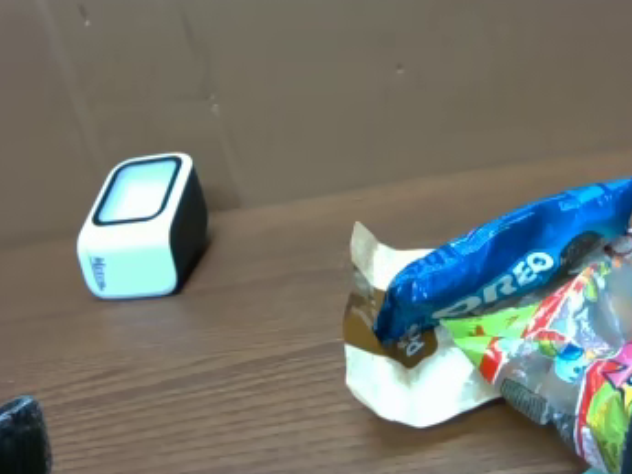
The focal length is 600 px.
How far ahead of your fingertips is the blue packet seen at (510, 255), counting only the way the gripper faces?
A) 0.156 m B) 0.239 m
B
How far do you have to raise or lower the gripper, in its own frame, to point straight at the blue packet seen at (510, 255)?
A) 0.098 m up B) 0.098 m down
B
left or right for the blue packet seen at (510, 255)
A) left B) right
B
